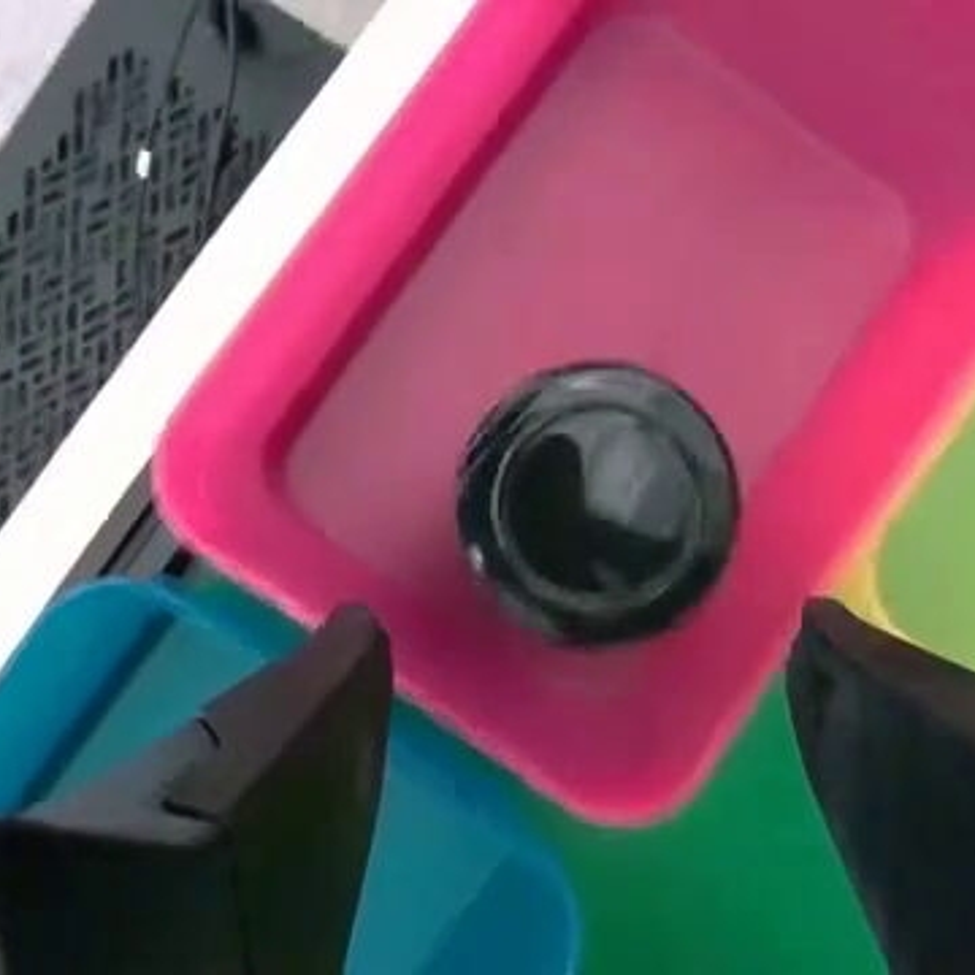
1. Distance check: which is closer to the gripper's fingertips, the small black round-capped bottle or the blue tray at [79, 710]?
the small black round-capped bottle
2. With the magenta-pink plastic tray at [342, 437] as the fixed target, is the blue tray at [79, 710] moved down or up in the image?
up
3. depth relative to the camera, the magenta-pink plastic tray at [342, 437] vs the small black round-capped bottle: farther or closer?
farther
